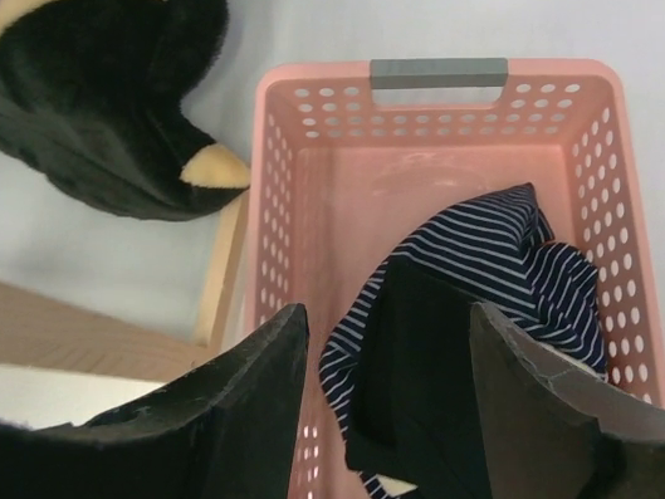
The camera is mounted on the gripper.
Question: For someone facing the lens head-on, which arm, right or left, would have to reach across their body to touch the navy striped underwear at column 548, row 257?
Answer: Right.

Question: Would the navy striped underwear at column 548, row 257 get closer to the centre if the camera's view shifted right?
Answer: Yes.

